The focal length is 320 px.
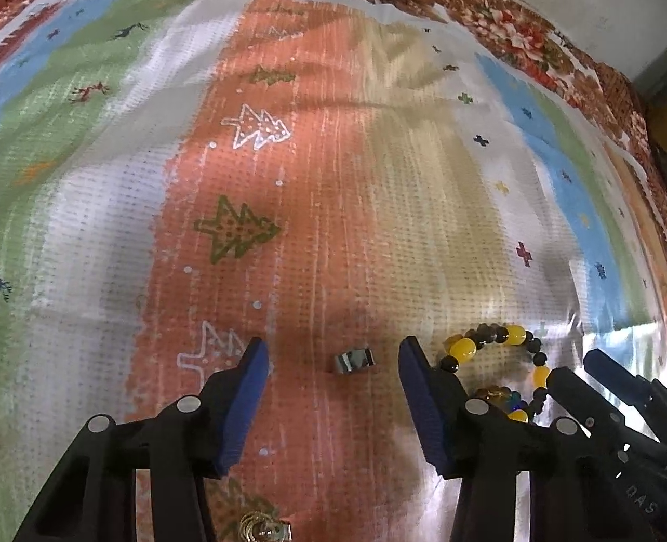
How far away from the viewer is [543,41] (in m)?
0.484

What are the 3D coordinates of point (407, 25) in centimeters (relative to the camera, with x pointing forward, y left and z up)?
(32.0, -9.7, 32.2)

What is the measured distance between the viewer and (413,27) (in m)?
0.322

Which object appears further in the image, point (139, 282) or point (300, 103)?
point (300, 103)

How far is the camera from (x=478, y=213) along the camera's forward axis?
20.5cm

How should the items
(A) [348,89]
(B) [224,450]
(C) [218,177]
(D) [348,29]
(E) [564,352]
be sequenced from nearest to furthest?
(B) [224,450]
(C) [218,177]
(E) [564,352]
(A) [348,89]
(D) [348,29]

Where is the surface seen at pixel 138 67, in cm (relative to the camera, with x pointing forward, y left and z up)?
(17.6, 15.2, 15.7)

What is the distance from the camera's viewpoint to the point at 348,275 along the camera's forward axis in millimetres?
160

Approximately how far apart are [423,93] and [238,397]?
28.6 cm

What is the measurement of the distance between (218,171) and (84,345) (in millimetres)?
113

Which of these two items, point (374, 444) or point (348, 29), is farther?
point (348, 29)

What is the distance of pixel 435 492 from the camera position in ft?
0.416

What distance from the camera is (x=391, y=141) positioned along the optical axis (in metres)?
0.212

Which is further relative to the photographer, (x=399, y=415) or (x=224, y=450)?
(x=399, y=415)

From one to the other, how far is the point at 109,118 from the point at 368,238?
0.186 metres

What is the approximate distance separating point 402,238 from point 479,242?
0.191ft

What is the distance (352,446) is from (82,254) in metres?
0.158

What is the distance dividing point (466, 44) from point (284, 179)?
0.407 meters

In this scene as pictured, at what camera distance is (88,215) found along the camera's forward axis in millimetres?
127

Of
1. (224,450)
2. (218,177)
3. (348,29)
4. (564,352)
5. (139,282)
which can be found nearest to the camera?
(224,450)

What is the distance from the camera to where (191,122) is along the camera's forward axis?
0.168 meters

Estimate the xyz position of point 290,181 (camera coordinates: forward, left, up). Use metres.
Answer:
(0.173, 0.024, 0.050)

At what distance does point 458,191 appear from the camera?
20.9 centimetres
